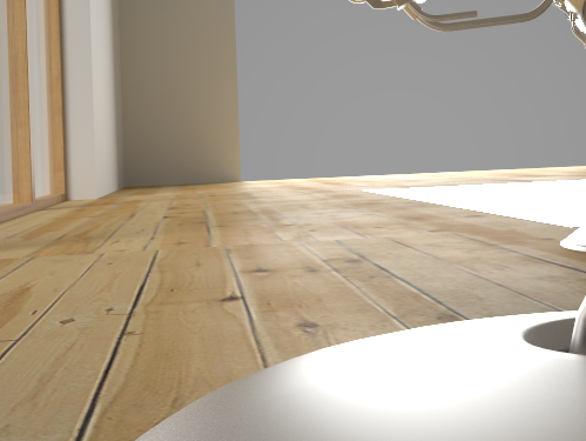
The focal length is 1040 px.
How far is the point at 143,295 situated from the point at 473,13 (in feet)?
2.38

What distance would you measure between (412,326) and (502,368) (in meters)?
0.50

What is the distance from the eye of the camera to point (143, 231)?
95.4 inches

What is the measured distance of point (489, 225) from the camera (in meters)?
2.10

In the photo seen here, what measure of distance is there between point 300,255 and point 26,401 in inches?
37.1

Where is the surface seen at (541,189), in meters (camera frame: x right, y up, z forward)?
(0.88, 0.10, 3.61)

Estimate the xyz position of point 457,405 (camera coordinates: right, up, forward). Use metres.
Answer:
(0.06, -0.07, 0.41)

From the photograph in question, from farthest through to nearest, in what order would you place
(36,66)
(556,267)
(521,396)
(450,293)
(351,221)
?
1. (36,66)
2. (351,221)
3. (556,267)
4. (450,293)
5. (521,396)

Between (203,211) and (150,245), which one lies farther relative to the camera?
(203,211)

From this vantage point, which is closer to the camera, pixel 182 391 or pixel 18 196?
pixel 182 391

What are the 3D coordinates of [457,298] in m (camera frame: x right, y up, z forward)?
(0.17, -0.08, 1.10)

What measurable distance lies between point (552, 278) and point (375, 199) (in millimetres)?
2266

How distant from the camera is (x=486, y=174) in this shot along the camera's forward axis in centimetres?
600

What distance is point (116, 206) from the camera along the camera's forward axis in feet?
12.7

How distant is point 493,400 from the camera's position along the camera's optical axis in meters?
0.41

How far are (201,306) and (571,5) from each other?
0.67 m

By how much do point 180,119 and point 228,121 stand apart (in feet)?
1.02

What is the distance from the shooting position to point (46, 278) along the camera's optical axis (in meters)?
1.52

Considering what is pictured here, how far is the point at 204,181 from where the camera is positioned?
6.89 meters

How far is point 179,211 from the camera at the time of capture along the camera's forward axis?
10.8 ft

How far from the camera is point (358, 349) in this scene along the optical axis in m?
0.55

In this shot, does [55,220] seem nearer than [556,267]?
No

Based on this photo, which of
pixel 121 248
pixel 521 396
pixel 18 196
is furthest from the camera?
pixel 18 196
